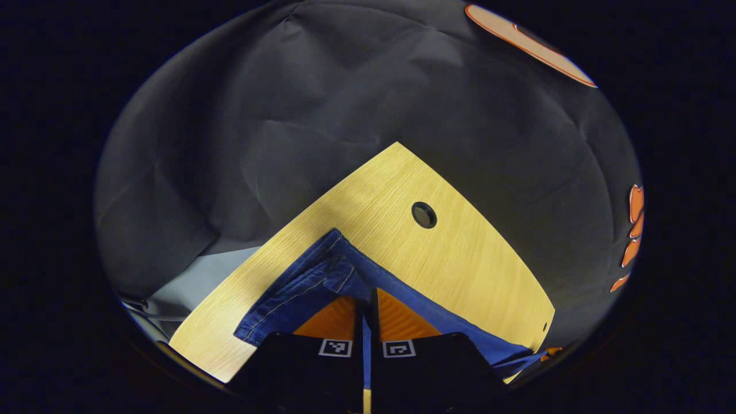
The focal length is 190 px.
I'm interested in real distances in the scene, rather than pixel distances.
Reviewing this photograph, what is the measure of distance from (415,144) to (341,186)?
0.213 meters

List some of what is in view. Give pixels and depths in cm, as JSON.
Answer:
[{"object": "blue jeans", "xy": [322, 276], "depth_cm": 18.0}, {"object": "light wooden table", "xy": [460, 259], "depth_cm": 28.2}]

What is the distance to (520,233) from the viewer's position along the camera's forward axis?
0.328 metres

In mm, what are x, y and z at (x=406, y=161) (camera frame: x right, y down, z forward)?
(80, -114, 359)

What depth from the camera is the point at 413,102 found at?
28.6 cm

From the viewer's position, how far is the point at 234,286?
14.4 centimetres

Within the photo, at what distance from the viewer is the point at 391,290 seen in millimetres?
202

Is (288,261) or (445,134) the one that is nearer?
(288,261)

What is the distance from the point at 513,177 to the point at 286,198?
0.598 metres

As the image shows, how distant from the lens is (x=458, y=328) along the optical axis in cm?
20.0

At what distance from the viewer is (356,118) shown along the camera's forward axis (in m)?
0.350

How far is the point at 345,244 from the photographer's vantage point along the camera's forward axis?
215mm

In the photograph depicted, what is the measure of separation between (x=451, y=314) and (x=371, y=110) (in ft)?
1.458

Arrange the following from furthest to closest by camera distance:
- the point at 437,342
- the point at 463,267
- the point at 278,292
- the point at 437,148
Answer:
the point at 437,148, the point at 463,267, the point at 278,292, the point at 437,342

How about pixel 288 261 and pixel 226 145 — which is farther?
pixel 226 145

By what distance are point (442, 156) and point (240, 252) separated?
0.993 metres

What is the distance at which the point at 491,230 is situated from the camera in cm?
36.2

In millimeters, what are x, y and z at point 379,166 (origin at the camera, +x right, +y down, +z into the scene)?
(21, -91, 322)
